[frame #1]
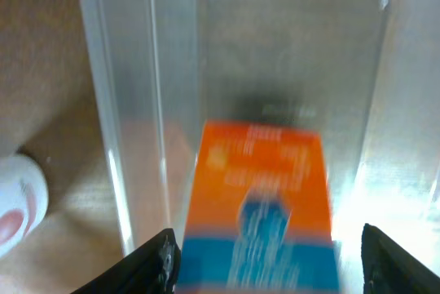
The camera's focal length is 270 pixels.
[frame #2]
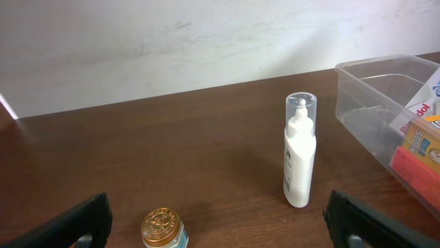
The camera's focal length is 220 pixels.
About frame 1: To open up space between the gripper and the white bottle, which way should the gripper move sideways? right
